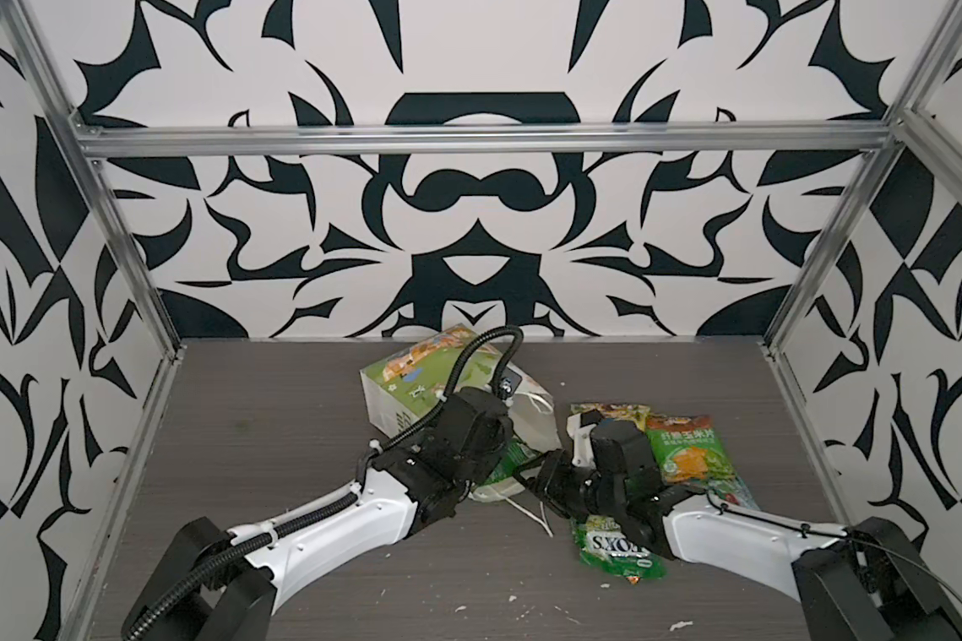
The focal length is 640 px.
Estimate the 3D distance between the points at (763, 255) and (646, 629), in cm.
69.0
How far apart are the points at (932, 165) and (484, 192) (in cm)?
61.4
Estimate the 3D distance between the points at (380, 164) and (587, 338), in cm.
53.4
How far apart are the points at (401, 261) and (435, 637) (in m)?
0.64
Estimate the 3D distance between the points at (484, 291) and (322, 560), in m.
0.74
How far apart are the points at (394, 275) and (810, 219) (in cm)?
71.6
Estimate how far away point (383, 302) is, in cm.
121.9
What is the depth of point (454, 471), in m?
0.66
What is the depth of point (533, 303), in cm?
121.8
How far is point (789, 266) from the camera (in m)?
1.16
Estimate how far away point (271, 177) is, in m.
1.02
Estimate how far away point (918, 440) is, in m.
0.91
